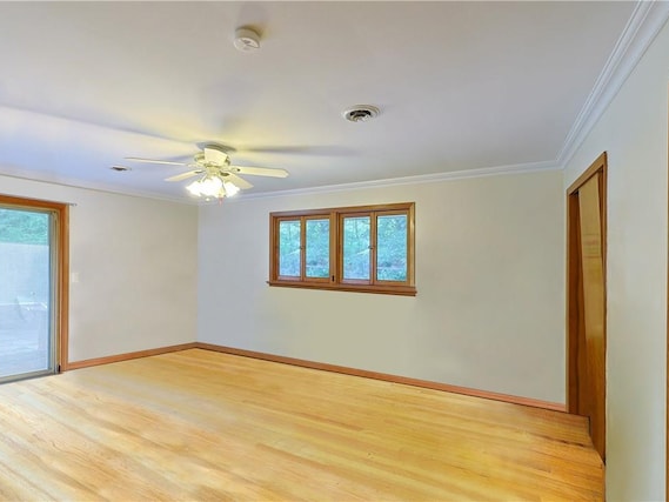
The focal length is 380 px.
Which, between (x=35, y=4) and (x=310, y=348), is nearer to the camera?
(x=35, y=4)

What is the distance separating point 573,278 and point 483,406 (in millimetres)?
1449

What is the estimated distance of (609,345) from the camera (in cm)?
211

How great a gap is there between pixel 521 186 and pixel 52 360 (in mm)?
5671

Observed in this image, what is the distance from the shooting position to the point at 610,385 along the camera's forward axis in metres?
2.09

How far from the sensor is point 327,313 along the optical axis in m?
4.89

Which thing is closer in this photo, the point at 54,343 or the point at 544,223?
the point at 544,223

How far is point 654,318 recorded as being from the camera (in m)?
1.50

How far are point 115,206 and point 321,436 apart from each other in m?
4.10

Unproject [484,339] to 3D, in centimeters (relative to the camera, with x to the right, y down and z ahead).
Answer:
(155, 91, 394)

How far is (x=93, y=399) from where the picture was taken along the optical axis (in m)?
3.66

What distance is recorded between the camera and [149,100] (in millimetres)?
2260

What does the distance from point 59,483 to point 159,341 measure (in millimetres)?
3441

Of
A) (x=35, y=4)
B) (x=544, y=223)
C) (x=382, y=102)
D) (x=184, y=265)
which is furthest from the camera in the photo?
(x=184, y=265)

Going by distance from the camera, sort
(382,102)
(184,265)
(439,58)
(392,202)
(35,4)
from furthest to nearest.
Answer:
(184,265), (392,202), (382,102), (439,58), (35,4)

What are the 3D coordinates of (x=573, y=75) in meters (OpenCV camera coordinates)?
(1.22, -0.90, 1.96)

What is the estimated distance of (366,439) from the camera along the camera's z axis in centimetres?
293

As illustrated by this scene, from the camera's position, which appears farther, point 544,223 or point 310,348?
point 310,348

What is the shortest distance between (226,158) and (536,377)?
3535mm

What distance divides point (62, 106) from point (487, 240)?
12.3 ft

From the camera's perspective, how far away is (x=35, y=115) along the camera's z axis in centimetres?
252

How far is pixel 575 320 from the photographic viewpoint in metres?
3.39

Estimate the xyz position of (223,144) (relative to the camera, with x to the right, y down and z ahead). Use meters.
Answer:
(-0.91, -0.88, 3.11)
